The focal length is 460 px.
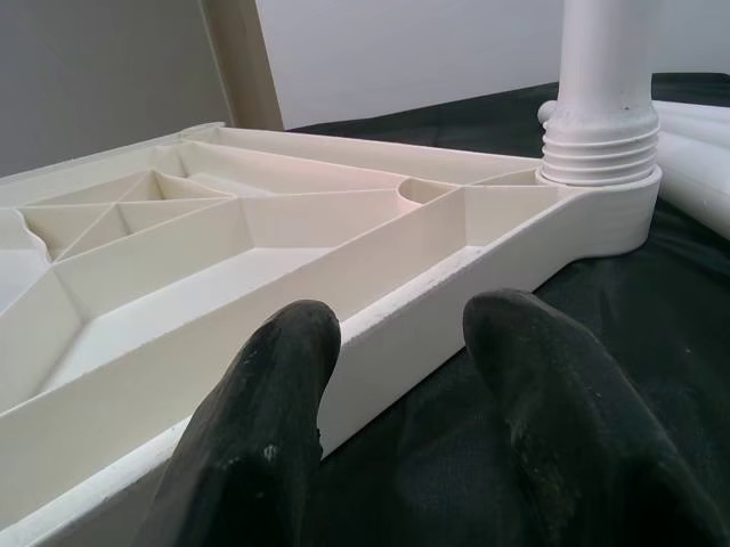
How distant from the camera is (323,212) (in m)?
0.25

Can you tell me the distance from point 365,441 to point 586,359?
0.09 meters

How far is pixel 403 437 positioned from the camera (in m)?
0.14

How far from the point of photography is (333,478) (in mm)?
128

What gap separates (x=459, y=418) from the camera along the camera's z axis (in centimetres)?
13.9

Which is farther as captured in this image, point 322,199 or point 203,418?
point 322,199

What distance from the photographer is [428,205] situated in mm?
206

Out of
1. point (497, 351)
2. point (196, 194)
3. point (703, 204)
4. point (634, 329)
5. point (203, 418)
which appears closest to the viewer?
point (203, 418)

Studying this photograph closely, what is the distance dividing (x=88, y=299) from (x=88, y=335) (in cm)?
2.0

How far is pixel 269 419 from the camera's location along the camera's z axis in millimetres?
60

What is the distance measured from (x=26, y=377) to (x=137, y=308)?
0.06m

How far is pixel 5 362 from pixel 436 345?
0.16 metres

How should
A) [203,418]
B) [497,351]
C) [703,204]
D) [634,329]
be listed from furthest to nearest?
[703,204]
[634,329]
[497,351]
[203,418]

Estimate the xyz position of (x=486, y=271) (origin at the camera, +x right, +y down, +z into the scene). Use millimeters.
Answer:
(43, 1, 159)

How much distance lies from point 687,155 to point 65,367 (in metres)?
0.30

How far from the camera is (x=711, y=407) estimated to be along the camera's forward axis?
0.419 feet

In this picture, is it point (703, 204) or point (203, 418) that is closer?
point (203, 418)

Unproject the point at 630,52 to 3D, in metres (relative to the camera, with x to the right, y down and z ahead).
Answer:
(0.105, -0.085, 0.176)

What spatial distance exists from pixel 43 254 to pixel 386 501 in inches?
8.76

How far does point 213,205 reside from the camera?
256mm

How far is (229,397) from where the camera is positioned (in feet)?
0.21

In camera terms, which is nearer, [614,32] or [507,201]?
[614,32]

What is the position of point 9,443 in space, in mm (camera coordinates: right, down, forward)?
(-89, 44, 114)
